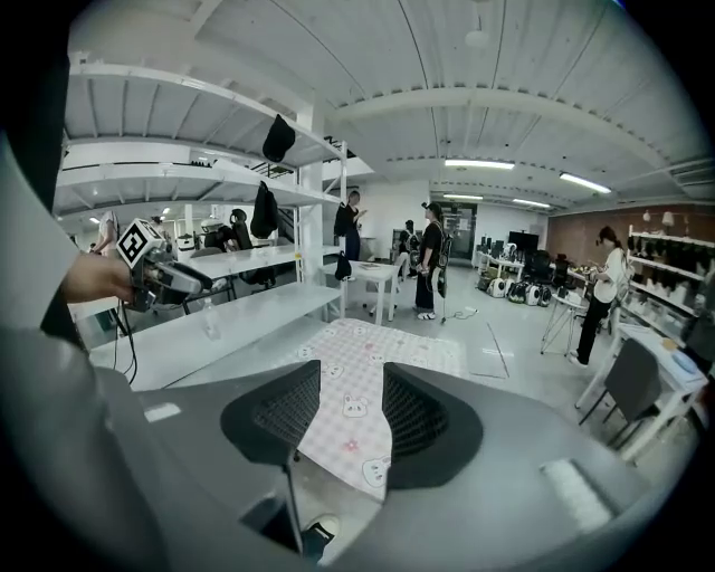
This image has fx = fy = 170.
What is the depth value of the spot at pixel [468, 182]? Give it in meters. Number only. 3.619
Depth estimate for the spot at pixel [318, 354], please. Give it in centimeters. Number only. 68.7
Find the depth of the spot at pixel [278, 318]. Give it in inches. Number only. 40.1
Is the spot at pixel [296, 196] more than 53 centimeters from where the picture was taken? Yes
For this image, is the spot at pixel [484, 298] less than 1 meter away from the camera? No
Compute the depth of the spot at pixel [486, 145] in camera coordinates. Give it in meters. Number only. 1.917
